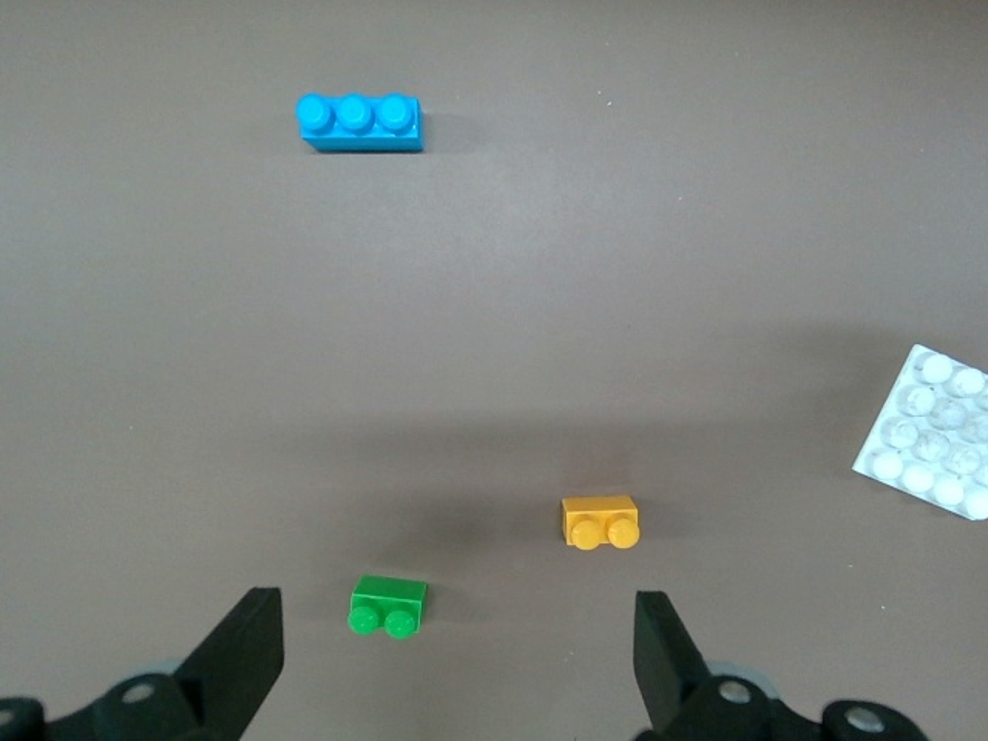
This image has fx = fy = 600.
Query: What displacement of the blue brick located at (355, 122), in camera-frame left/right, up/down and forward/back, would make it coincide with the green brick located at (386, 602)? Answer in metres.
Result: 0.013 metres right, 0.399 metres down, 0.060 metres forward.
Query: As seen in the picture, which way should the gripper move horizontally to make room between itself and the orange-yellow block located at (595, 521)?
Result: Left.
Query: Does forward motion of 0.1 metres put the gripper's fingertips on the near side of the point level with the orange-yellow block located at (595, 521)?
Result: Yes.
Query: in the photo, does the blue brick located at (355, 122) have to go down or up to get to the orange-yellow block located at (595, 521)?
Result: Down.
